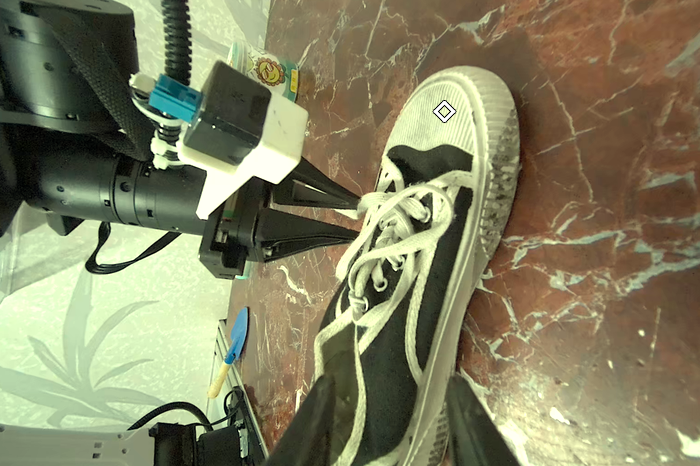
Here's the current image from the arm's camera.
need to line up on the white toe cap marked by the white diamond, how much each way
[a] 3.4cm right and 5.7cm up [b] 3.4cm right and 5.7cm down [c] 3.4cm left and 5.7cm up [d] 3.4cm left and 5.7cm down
a
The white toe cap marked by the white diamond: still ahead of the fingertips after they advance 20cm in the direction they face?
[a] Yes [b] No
b
